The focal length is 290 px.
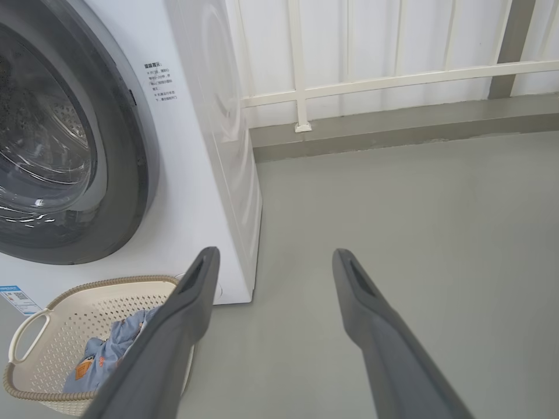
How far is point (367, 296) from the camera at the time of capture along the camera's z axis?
82 millimetres

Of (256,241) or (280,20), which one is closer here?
(256,241)

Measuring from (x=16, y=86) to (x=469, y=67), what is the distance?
1.401m

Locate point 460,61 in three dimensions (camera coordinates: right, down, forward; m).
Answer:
(0.705, -0.574, 1.117)

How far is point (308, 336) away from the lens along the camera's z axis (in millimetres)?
546

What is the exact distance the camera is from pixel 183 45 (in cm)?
35.3

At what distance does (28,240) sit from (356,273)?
594mm

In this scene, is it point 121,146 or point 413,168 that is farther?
point 413,168

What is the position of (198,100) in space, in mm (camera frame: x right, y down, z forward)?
(-113, -151, 393)

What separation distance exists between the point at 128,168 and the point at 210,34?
25.7 centimetres

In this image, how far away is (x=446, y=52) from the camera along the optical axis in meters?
1.081

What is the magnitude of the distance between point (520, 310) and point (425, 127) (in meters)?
0.801

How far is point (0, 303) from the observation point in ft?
2.390

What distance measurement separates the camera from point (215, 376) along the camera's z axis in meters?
0.505

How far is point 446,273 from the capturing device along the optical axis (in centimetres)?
62.2

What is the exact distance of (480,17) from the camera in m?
1.023

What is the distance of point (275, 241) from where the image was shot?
2.586 feet

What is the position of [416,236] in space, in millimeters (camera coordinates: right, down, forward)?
(342, 68, 728)

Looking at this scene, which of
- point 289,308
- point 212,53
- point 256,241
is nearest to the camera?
point 212,53

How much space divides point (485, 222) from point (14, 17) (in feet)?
3.153

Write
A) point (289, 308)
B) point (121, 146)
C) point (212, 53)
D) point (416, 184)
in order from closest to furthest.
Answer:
point (121, 146)
point (212, 53)
point (289, 308)
point (416, 184)

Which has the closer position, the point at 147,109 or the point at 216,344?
the point at 147,109

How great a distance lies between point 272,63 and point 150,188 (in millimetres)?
968
